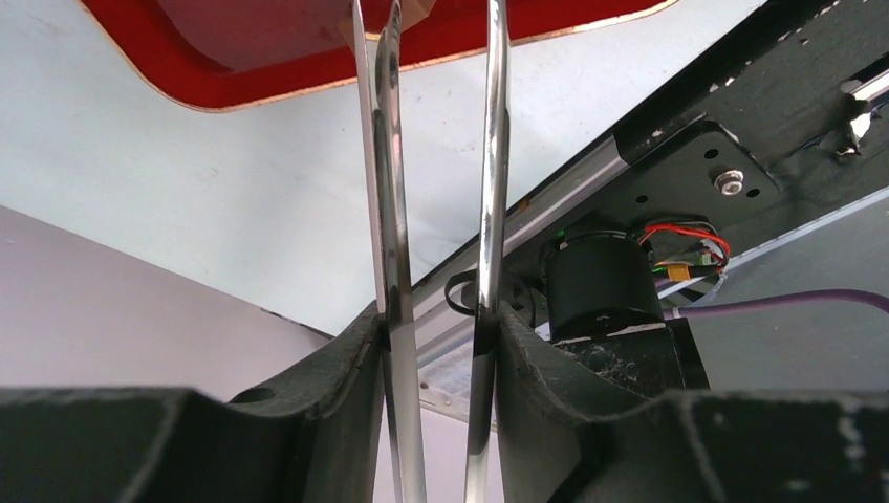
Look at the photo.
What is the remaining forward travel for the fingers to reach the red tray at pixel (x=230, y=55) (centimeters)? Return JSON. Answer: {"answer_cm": 12.6}
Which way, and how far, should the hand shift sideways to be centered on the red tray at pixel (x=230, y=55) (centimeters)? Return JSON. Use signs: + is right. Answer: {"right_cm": -10.0}
